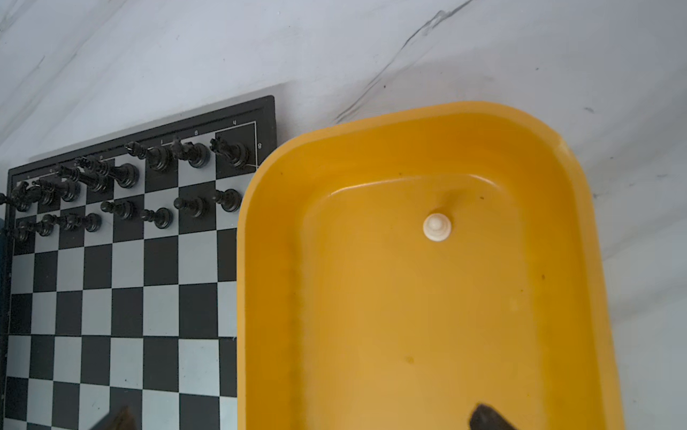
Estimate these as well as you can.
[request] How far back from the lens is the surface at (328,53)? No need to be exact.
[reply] roughly 27cm
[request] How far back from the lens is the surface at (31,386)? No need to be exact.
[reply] roughly 29cm
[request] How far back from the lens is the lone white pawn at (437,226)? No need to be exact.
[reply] roughly 22cm
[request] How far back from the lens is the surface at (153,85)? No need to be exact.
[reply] roughly 32cm
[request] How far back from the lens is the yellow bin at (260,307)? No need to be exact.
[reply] roughly 20cm
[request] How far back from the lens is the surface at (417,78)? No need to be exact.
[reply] roughly 25cm
